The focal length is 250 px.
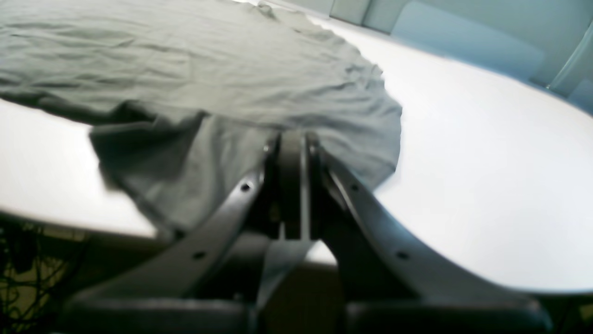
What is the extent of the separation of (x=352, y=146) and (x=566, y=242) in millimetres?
245

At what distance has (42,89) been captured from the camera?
20.1 cm

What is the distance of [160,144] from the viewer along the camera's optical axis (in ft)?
0.63

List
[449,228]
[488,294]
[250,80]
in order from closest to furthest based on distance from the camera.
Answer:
1. [488,294]
2. [449,228]
3. [250,80]

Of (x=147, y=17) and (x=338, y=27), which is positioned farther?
(x=338, y=27)

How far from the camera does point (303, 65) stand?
0.40 m

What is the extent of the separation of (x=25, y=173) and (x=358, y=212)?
0.20 m

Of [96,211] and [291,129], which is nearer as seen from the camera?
[96,211]

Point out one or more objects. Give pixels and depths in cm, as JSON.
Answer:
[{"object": "crumpled sleeve", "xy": [138, 153], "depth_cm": 18.0}]

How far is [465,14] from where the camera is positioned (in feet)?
2.57

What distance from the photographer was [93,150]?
178mm

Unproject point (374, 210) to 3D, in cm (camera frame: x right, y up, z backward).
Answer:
(2.2, -1.3, -7.4)

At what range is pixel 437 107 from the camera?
43.4 centimetres

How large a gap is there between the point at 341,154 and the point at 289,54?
25.5cm

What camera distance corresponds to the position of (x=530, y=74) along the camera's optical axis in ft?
2.96

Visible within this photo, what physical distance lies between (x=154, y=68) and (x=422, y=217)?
30.6cm

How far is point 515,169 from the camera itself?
348mm

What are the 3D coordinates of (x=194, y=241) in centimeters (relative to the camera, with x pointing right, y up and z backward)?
(-2.6, -1.9, -6.4)
